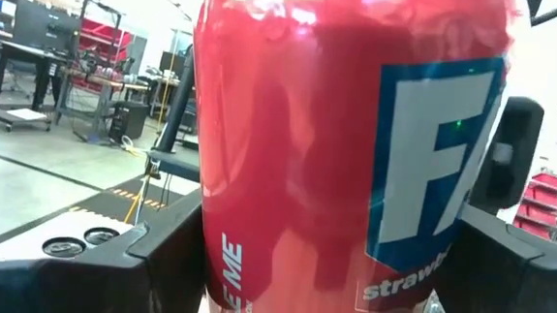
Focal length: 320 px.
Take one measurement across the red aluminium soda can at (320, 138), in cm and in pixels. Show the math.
Actual size ≈ 6.6 cm
Opposite edges: (199, 138), (488, 138)
Size in pixels = 488 − 199 = 289 px
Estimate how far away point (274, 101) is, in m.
0.061
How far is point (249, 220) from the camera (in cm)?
7.2
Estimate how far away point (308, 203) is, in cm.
6.6
